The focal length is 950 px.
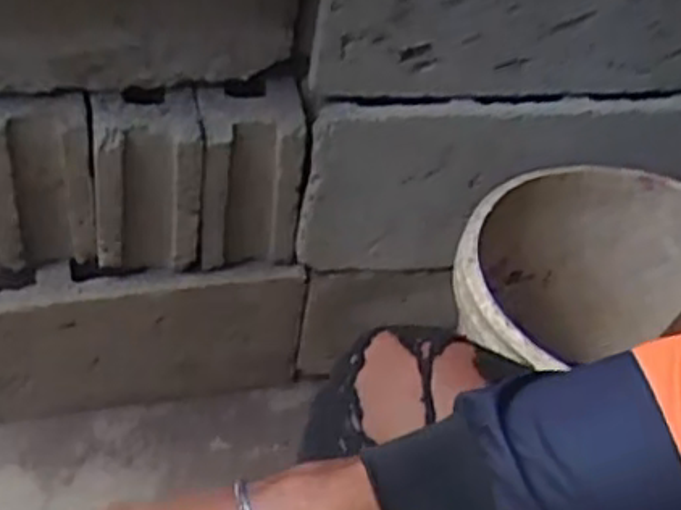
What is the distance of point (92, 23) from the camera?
814mm

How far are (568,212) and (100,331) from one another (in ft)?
1.66

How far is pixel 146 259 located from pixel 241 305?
126 millimetres

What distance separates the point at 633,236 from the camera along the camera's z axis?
0.99 metres

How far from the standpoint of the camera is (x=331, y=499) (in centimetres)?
37.8

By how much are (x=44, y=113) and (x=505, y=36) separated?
0.43 meters

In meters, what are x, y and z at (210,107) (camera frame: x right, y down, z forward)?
(-0.122, -0.138, 0.892)

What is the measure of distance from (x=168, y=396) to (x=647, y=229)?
1.848 feet

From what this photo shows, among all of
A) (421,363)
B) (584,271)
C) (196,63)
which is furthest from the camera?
(584,271)

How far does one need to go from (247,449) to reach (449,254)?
12.65 inches

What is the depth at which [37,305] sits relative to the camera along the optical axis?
0.95m

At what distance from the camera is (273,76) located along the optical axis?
36.56 inches

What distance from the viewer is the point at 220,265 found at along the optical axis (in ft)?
3.32

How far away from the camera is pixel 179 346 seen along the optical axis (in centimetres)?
106.3

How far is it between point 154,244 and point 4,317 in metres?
0.17

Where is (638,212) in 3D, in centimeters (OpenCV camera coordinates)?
(29.8, -4.3, 96.8)

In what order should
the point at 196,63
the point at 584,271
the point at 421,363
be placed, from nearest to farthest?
the point at 421,363 < the point at 196,63 < the point at 584,271

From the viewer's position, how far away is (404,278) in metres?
1.06

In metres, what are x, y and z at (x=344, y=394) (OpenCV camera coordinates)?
(0.002, 0.072, 0.488)

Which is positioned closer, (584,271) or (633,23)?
(633,23)

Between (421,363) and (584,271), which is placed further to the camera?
(584,271)

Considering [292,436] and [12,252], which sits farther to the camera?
[292,436]

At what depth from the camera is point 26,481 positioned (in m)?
1.02
